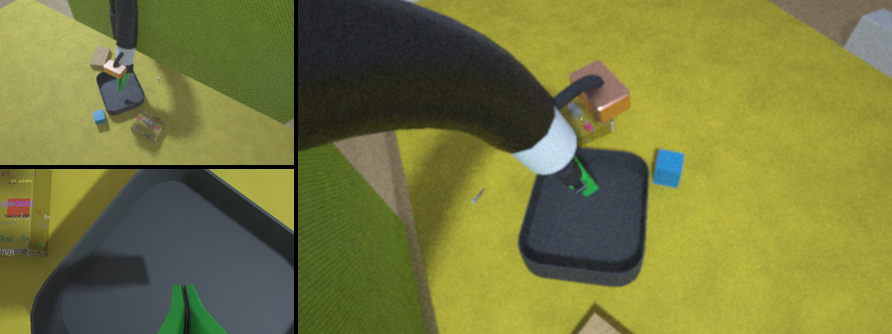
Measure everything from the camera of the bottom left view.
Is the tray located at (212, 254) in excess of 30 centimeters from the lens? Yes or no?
no
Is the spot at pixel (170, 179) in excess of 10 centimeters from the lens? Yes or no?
yes
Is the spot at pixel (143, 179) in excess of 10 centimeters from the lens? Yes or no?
yes
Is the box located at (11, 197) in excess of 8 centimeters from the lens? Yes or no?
yes
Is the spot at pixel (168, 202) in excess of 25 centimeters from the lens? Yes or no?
no
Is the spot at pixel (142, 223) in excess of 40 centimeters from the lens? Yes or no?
no
